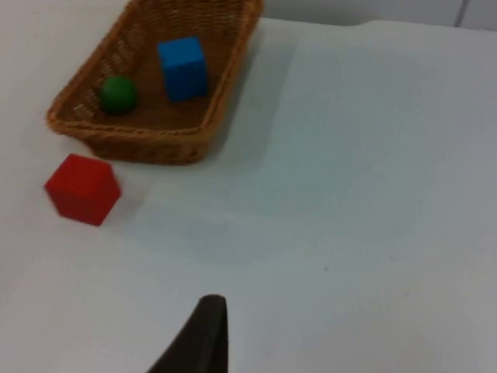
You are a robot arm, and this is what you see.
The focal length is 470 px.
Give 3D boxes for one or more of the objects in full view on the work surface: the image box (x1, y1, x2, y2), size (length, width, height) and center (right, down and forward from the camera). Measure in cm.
red cube: [45, 154, 120, 226]; [4.8, 4.8, 5.0]; [-16.6, 0.7, 48.7] cm

